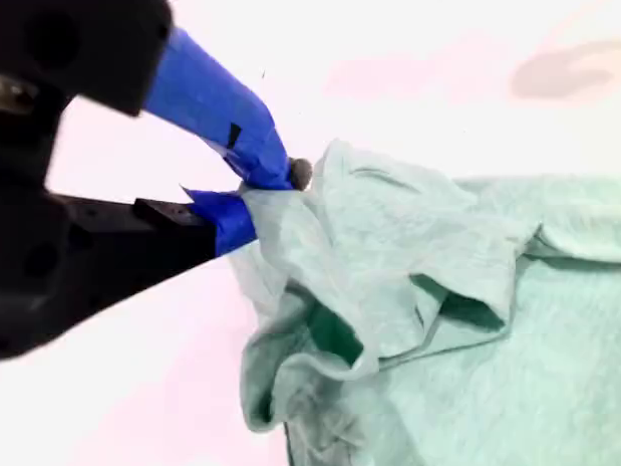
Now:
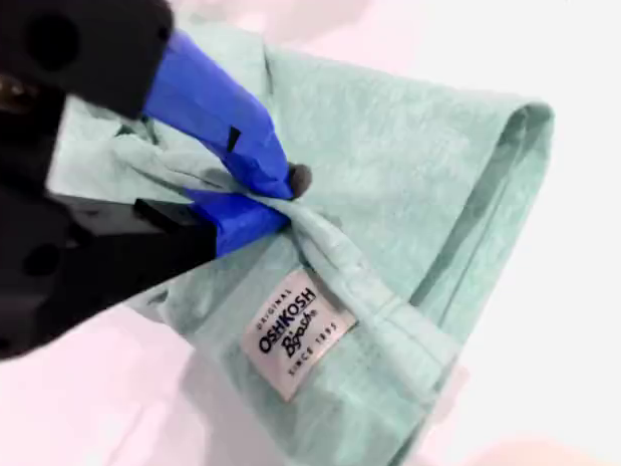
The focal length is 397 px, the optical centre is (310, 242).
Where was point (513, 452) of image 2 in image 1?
out of view
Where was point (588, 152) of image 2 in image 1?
out of view
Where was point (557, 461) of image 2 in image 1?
out of view
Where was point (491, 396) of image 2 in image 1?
out of view
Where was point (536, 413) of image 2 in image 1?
out of view
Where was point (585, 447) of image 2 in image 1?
out of view
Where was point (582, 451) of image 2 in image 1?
out of view
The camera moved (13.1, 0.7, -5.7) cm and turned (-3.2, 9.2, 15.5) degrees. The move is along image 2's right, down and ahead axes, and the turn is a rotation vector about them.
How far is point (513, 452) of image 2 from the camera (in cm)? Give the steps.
Same point in image 1: out of view, so can't triangulate
Depth: about 7.2 cm
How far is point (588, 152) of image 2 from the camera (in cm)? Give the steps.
Same point in image 1: out of view, so can't triangulate
Depth: about 7.2 cm
